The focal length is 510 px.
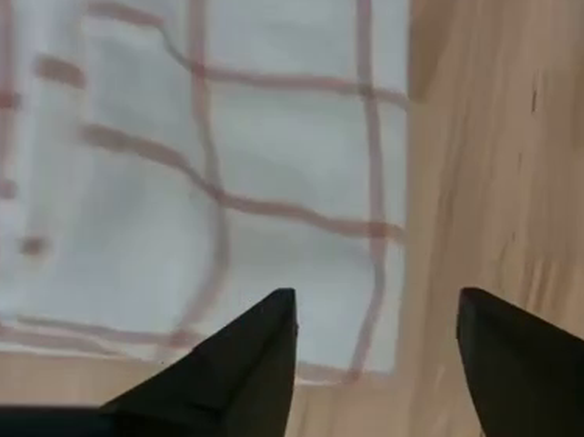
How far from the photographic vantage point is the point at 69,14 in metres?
0.21

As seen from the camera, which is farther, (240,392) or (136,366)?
(136,366)

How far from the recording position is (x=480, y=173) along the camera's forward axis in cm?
22.6

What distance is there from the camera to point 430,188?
0.728 ft

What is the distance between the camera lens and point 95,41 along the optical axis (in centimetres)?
21.4

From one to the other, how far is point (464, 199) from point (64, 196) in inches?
6.63

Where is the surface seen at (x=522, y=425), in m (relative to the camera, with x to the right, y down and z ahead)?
(0.035, 0.031, 0.073)

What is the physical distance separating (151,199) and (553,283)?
0.590ft

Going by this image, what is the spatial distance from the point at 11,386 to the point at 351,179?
15.5cm

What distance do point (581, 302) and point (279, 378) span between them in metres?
0.19

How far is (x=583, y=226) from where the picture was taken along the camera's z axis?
22.8cm

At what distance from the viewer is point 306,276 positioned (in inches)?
8.25

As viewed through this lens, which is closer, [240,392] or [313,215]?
[240,392]

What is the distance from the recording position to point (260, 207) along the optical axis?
21.2 cm

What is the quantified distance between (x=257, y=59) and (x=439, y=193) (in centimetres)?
9.9

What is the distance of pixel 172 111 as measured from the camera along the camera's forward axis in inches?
8.41

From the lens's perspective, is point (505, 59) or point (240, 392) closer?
point (240, 392)

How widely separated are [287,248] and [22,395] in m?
0.11

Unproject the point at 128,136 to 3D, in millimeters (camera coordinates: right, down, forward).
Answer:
(-67, -34, 210)

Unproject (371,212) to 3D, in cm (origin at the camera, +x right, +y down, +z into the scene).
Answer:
(3.5, -0.3, 21.7)

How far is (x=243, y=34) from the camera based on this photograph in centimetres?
22.2
